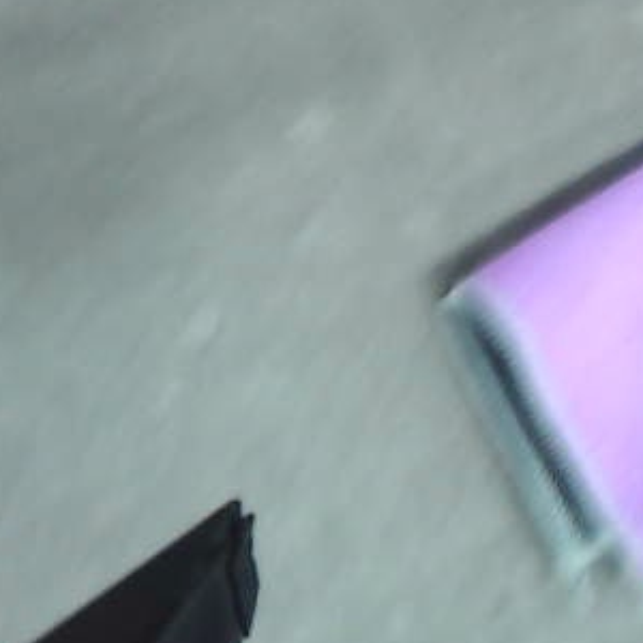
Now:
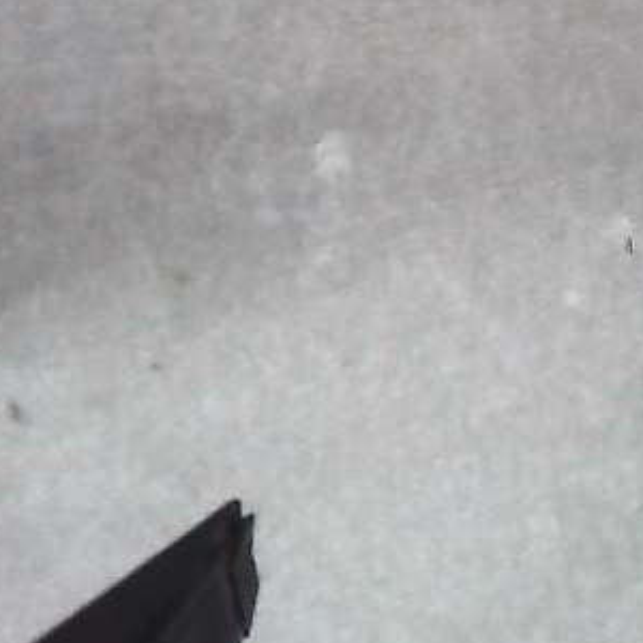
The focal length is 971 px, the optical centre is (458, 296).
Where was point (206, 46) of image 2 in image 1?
out of view
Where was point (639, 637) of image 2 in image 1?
out of view
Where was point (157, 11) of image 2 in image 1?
out of view
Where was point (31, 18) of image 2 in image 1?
out of view
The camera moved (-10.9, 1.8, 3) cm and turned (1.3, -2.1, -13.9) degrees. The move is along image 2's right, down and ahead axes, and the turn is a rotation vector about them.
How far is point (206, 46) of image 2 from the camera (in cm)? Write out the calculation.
Match in image 1: out of view, so can't triangulate
Depth by eye ≈ 21.7 cm
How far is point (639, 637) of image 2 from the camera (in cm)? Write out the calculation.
Match in image 1: out of view, so can't triangulate
Depth by eye ≈ 25.8 cm
